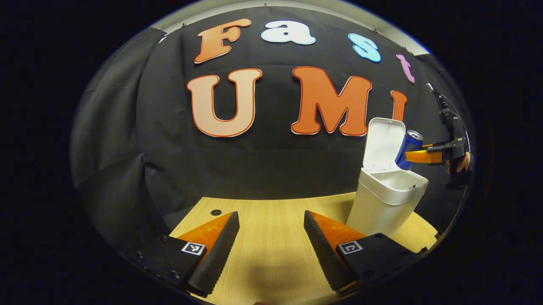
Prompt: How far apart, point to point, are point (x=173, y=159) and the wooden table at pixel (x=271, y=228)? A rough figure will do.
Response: around 55 cm

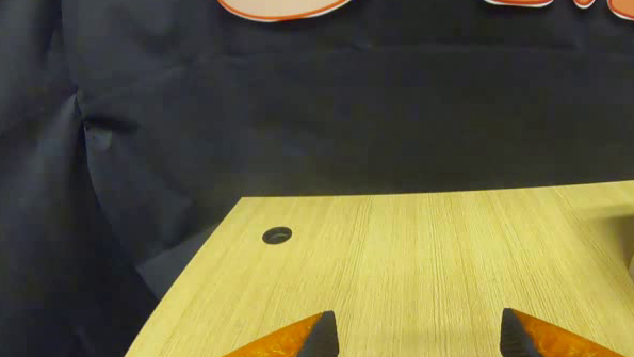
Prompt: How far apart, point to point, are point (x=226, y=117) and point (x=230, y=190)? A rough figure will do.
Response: around 17 cm

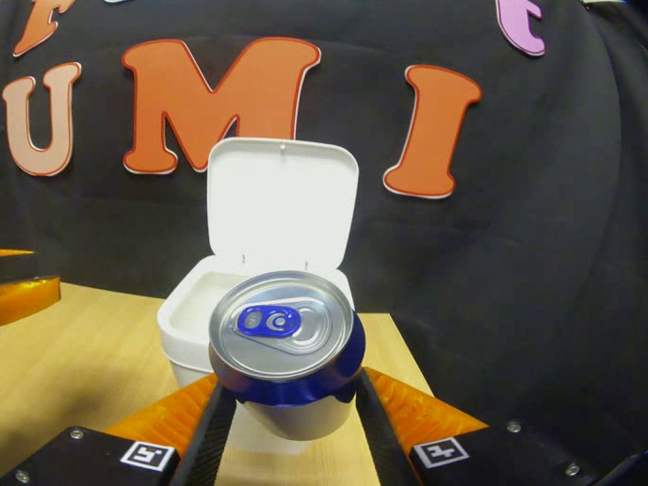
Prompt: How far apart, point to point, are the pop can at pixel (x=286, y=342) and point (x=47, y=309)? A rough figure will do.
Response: around 81 cm

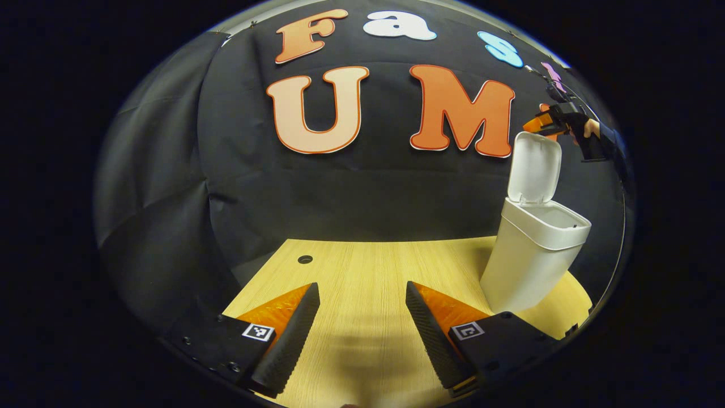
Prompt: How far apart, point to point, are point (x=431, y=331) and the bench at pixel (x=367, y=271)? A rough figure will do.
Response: around 45 cm

